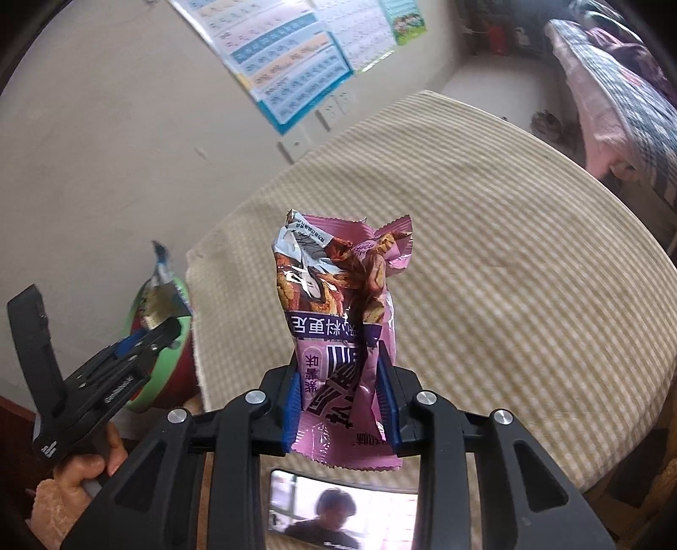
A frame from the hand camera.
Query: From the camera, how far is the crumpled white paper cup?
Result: No crumpled white paper cup in view, so I can't say.
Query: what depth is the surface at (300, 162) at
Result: That's 390 mm.
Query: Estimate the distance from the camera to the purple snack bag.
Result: About 100 mm from the camera.
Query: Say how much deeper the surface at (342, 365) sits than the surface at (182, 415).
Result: The surface at (342, 365) sits 36 mm further back.
